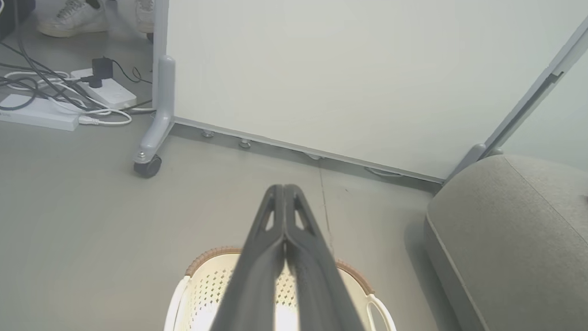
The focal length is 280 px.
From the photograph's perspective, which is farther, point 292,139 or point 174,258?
point 292,139

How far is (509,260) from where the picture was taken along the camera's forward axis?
481 millimetres

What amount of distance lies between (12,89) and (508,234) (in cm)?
119.6

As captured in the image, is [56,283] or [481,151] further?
[481,151]

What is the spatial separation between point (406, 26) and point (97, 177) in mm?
761

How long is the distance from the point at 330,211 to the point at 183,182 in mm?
374

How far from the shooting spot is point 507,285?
1.561 ft

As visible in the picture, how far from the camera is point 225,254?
41.3 centimetres

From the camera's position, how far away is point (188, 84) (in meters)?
0.68

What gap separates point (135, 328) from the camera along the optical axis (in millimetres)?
426

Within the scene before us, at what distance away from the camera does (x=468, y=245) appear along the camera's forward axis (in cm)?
56.4

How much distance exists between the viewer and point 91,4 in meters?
1.08

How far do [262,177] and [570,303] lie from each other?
2.039 ft

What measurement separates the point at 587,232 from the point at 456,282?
0.24 meters

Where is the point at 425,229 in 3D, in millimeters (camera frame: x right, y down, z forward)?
(322, 156, 704)

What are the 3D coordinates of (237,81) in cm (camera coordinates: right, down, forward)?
(-13.9, -20.6, 68.3)

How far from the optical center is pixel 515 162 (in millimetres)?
560

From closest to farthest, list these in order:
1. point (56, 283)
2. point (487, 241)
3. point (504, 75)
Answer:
point (56, 283) < point (487, 241) < point (504, 75)

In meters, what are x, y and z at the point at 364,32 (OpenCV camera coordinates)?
(0.158, -0.299, 0.624)

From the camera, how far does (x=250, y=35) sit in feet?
2.00

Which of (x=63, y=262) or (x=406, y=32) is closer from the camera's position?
(x=63, y=262)

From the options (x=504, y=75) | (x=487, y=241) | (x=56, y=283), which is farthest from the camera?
(x=504, y=75)

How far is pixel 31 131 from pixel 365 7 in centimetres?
82.4
